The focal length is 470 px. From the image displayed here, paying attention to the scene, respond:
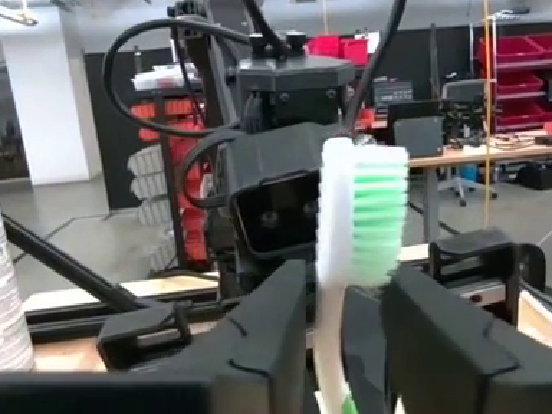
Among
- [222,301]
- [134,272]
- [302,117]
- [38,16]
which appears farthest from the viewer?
[38,16]

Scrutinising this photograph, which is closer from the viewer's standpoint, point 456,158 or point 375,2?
point 456,158

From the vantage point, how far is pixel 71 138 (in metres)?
5.625

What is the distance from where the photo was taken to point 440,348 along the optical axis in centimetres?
7.0

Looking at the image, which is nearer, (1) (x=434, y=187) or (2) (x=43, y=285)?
(1) (x=434, y=187)

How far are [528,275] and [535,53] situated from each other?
4270 mm

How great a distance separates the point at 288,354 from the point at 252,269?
0.474 ft

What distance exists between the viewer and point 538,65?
409.8 cm

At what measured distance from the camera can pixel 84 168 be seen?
5690 mm

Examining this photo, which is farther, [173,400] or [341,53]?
[341,53]

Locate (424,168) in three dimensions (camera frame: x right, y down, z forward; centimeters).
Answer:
(80.9, -20.8, 246.1)

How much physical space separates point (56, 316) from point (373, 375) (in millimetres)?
623

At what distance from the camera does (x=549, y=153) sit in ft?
7.170

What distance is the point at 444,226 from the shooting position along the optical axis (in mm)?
3353

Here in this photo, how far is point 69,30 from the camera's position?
5.398 m

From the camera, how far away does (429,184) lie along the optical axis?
8.268 feet

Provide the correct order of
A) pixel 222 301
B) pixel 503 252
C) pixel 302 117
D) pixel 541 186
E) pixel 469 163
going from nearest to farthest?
1. pixel 503 252
2. pixel 302 117
3. pixel 222 301
4. pixel 469 163
5. pixel 541 186

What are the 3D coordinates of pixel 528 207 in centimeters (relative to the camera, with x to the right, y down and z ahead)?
(205.4, 0.5, 364.1)

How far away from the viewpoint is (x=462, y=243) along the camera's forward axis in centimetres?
19.8

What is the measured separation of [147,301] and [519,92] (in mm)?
4281

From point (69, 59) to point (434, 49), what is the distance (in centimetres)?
411.2

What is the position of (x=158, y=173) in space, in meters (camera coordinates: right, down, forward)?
(-0.673, -0.197, 2.688)

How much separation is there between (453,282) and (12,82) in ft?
20.570
